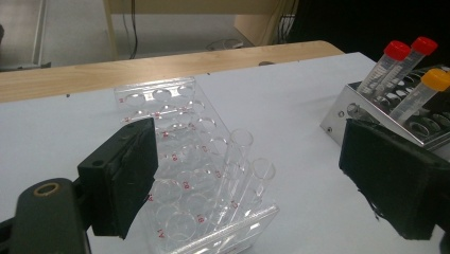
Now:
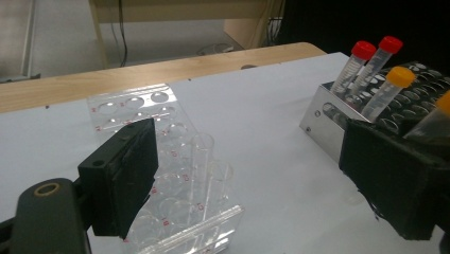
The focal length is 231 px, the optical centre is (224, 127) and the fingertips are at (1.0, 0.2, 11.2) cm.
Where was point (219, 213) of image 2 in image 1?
[254, 212]
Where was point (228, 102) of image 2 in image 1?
[248, 98]
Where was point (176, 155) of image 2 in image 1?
[207, 150]
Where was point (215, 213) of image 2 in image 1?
[251, 212]
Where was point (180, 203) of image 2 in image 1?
[213, 200]
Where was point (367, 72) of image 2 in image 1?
[395, 73]
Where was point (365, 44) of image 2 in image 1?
[399, 45]
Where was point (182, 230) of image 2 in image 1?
[215, 228]
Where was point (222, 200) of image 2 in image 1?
[258, 199]
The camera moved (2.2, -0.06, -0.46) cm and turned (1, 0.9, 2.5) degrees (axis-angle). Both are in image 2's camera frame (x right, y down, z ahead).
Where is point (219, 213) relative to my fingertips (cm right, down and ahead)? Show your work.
Match in image 1: (254, 212)
Lens distortion: small
Corrected for the turn = (254, 212) rotated by (-1, -0.9, -2.5) degrees = (254, 215)
Shift in x = 254 − 219 = 35 px
Pixels from centre = 254 − 224 = 30 px
Depth = (focal length × move right − pixels from centre × move ahead) ÷ shift = (231 × 2.2 − 30 × (-0.46)) ÷ 35 = (508.2 − (-13.8)) ÷ 35 = 522 ÷ 35 = 14.9 cm
Right of the camera = (x − centre x) × depth ÷ focal length = (219 − 224) × 14.9 ÷ 231 = -0.3 cm
Down from the camera = (y − centre y) × depth ÷ focal length = (213 − 127) × 14.9 ÷ 231 = 5.5 cm
Offset = (right, down, depth) − fingertips = (-0.3, 5.5, 14.9) − (1.0, 0.2, 11.2) = (-1.3, 5.3, 3.7) cm
If I closed now, would that point be between the fingertips? no
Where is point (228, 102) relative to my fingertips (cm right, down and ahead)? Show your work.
Match in image 1: (248, 98)
Lens distortion: small
Corrected for the turn = (248, 98) rotated by (-1, -0.9, -2.5) degrees = (243, 101)
Shift in x = 243 − 228 = 15 px
Pixels from centre = 243 − 224 = 19 px
Depth = (focal length × move right − pixels from centre × move ahead) ÷ shift = (231 × 2.2 − 19 × (-0.46)) ÷ 15 = (508.2 − (-8.74)) ÷ 15 = 516.94 ÷ 15 = 34.5 cm
Right of the camera = (x − centre x) × depth ÷ focal length = (228 − 224) × 34.5 ÷ 231 = 0.6 cm
Down from the camera = (y − centre y) × depth ÷ focal length = (102 − 127) × 34.5 ÷ 231 = -3.7 cm
Offset = (right, down, depth) − fingertips = (0.6, -3.7, 34.5) − (1.0, 0.2, 11.2) = (-0.4, -3.9, 23.3) cm
If I closed now, would that point be between the fingertips? no
